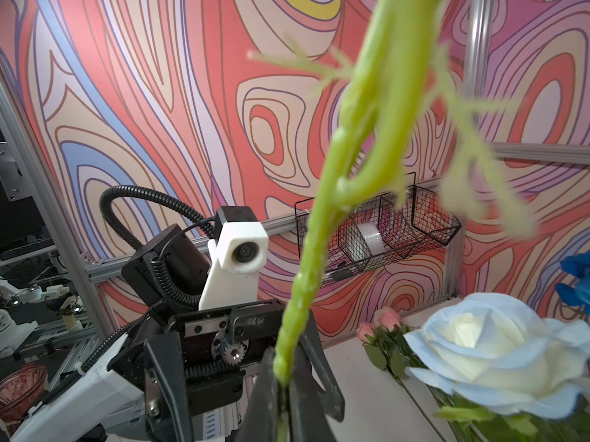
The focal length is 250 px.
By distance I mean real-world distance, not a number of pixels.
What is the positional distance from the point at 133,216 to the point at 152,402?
473mm

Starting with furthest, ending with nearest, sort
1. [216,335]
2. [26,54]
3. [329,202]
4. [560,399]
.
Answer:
[26,54]
[216,335]
[560,399]
[329,202]

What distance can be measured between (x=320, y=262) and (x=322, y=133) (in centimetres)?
58.9

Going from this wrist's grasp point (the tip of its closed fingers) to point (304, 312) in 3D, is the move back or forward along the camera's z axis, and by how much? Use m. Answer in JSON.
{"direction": "back", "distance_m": 0.018}

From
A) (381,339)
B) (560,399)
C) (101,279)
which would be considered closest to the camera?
(560,399)

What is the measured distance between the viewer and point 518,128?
25.59 inches

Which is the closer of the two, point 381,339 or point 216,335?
point 216,335

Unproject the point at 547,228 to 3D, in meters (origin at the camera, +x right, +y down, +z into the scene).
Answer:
(0.609, 0.016, 0.643)

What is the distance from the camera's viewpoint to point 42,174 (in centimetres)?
43.7

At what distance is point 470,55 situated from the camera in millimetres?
682

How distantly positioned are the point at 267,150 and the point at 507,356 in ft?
1.744

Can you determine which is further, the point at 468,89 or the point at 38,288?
the point at 38,288

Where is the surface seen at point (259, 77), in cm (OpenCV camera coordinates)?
(-8.0, -29.2, 53.5)

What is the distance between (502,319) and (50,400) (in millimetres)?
442

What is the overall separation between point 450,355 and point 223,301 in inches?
6.23

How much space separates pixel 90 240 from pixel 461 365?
65.2 centimetres

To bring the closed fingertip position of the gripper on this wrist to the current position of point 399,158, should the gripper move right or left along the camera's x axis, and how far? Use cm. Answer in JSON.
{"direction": "right", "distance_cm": 3.0}

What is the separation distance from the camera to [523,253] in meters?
0.698

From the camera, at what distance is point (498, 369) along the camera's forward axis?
133 mm

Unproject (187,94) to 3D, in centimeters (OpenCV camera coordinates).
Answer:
(-22.4, -24.5, 49.7)

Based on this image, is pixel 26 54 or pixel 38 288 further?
pixel 38 288

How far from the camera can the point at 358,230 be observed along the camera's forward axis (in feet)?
1.899

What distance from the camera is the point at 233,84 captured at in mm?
522

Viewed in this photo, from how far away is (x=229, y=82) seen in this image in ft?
1.700

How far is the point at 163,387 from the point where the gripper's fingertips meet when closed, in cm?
9.4

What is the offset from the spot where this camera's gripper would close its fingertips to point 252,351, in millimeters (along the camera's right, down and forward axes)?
(-30, 55, 118)

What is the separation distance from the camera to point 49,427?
0.846ft
